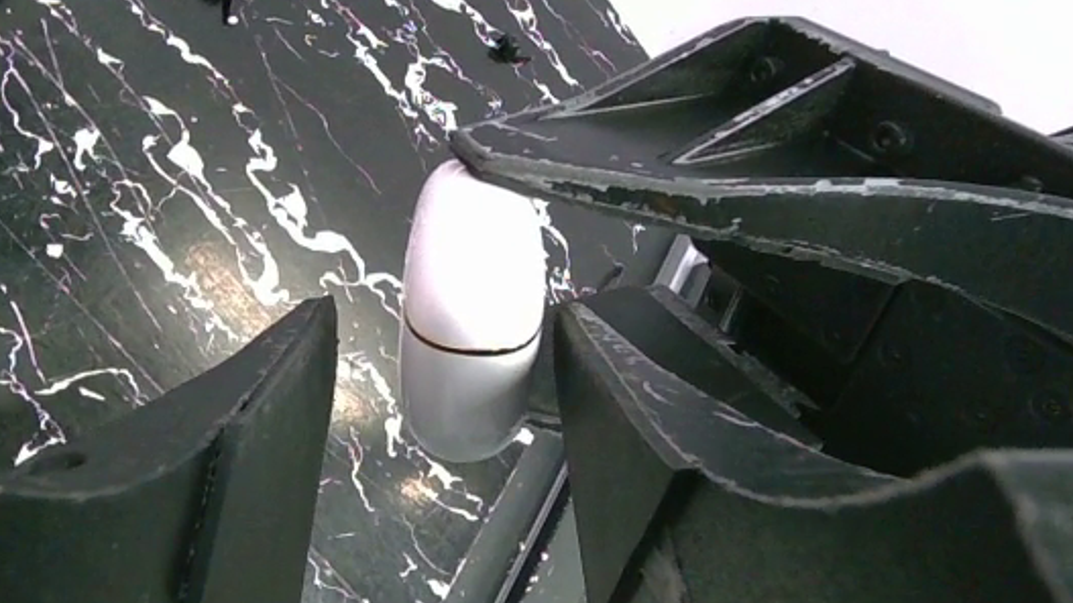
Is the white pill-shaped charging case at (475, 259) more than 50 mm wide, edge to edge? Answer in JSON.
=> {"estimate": false}
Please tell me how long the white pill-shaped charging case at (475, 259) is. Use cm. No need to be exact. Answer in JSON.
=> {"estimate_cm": 5}
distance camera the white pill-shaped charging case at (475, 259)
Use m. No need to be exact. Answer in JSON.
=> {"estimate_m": 0.12}
